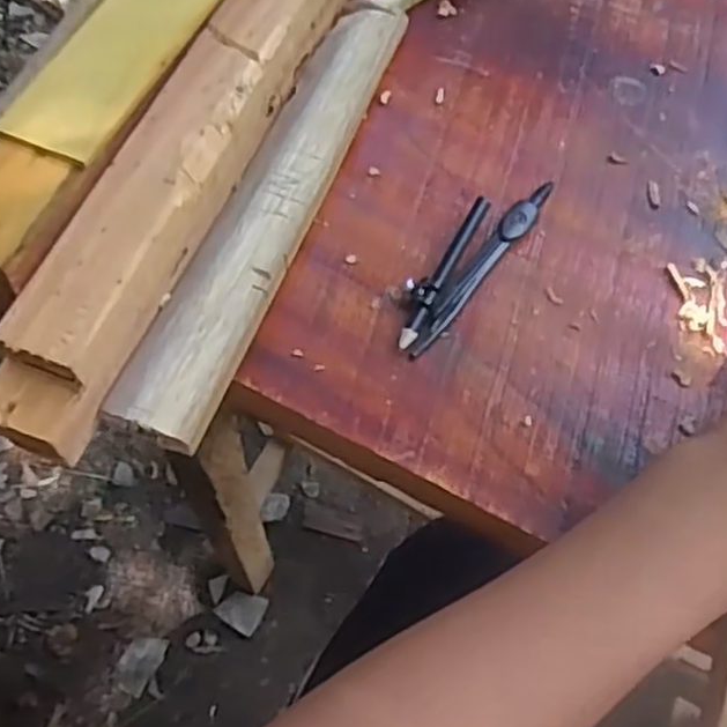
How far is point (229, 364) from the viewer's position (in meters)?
0.335

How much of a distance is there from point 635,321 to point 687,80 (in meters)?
0.154

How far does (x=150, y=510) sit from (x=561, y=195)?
993mm

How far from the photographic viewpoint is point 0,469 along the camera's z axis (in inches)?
50.46

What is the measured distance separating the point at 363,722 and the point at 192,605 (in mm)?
988

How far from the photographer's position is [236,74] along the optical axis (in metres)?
0.362

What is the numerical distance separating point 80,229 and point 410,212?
0.486 ft

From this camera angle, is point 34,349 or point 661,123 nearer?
point 34,349

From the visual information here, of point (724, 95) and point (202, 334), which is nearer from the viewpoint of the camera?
point (202, 334)

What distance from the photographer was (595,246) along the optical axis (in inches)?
14.97

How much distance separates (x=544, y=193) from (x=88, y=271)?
8.12 inches

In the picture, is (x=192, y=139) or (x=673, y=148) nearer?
(x=192, y=139)

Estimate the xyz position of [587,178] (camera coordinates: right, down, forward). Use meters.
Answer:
(0.106, -0.088, 0.398)

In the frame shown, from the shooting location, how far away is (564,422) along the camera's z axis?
339 millimetres

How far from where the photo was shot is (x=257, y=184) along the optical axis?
1.237 ft

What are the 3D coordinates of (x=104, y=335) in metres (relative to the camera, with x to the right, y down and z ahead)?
(-0.096, -0.010, 0.309)

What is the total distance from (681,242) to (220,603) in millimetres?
956

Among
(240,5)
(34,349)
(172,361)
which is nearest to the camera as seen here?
(34,349)

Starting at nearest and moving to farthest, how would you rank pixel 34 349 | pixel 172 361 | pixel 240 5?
1. pixel 34 349
2. pixel 172 361
3. pixel 240 5

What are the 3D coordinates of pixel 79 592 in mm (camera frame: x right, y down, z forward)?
(-401, 323, 1174)

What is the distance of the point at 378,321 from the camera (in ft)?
1.182

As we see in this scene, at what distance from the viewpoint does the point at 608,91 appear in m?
0.426

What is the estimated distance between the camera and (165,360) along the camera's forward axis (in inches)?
12.93
